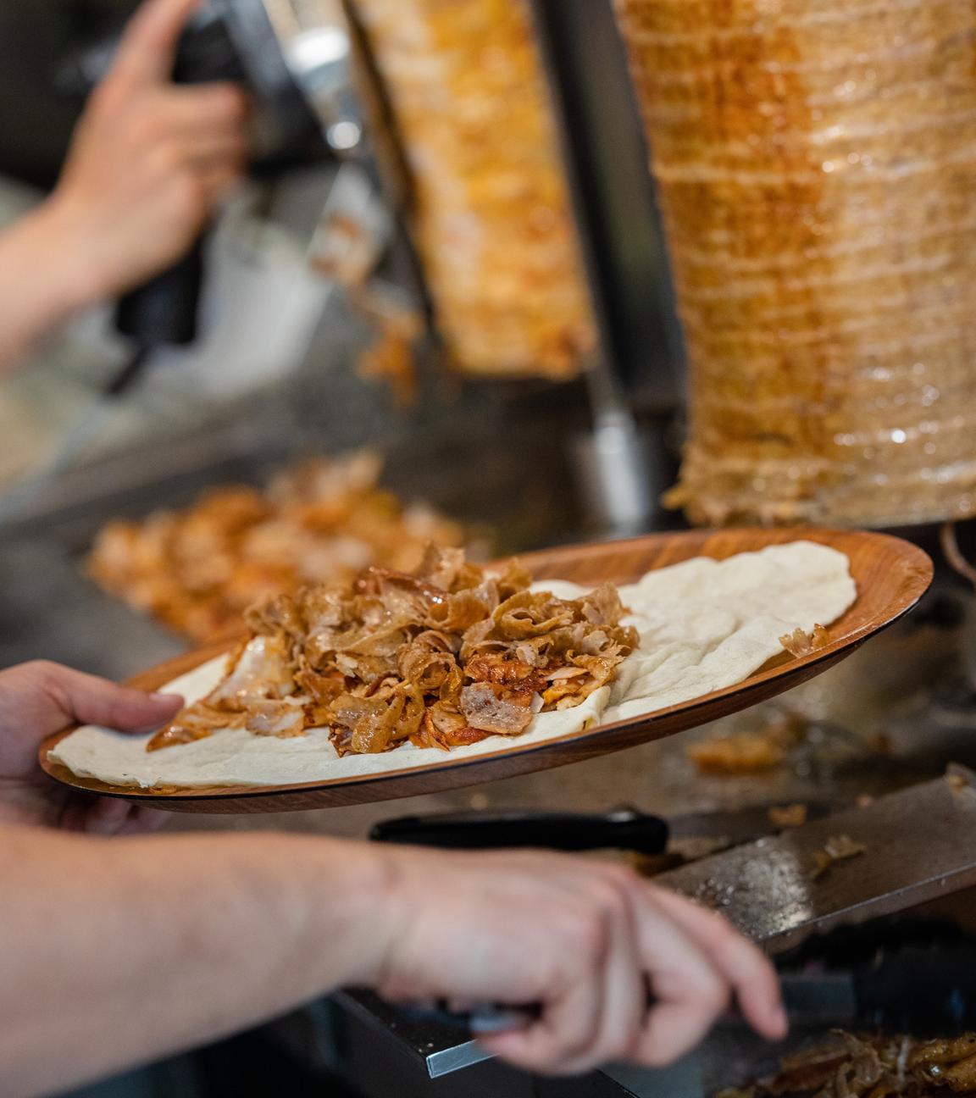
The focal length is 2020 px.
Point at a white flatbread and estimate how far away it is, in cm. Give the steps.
Position in the image: (665, 668)
Endpoints: (67, 767), (852, 590)
Size in pixels = √((852 − 67)² + (767 − 590)²) = 805 px
True size ≈ 31.6 cm
Depth = focal length × true size / size in pixels = 2020 × 31.6 / 805 = 79.3 cm
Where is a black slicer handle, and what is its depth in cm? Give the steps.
Position in the image: (528, 830)
Endpoints: (372, 830), (667, 833)
Size in pixels = √((667 − 372)² + (833 − 830)²) = 295 px
True size ≈ 12.8 cm
Depth = focal length × true size / size in pixels = 2020 × 12.8 / 295 = 87.6 cm
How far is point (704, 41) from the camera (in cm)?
91.2
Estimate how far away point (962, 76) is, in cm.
89.0
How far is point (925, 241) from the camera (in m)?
0.914
